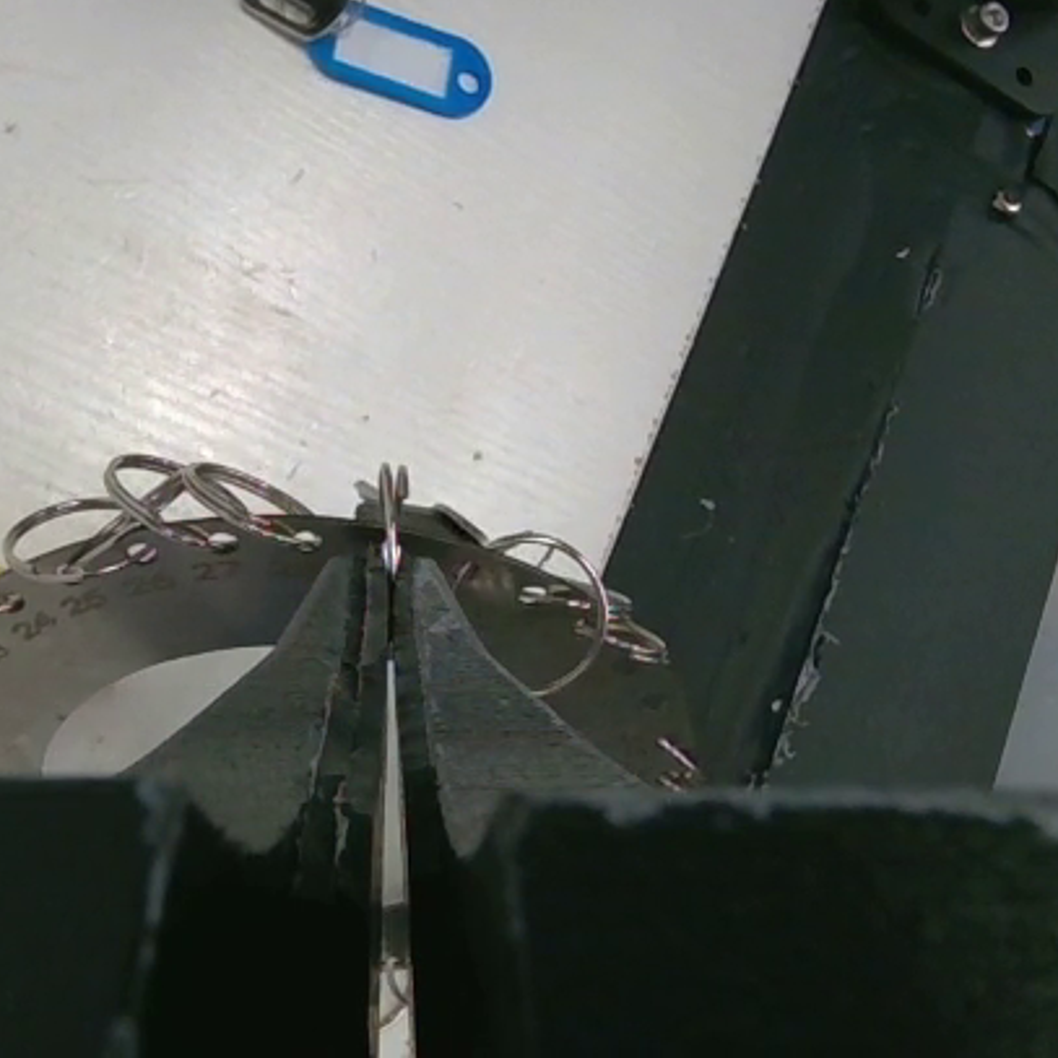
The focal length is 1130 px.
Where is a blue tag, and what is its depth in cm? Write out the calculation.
Location: (386, 55)
Edges: (327, 35), (490, 89)
Apparent span = √((490 - 327)² + (89 - 35)²) = 172 px
True span ≈ 4.4 cm
Distance = focal length × true span / apparent span = 1130 × 4.4 / 172 = 28.9 cm
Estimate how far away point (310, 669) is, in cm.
10.2
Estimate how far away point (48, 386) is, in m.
0.25
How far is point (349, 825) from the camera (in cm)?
7.0
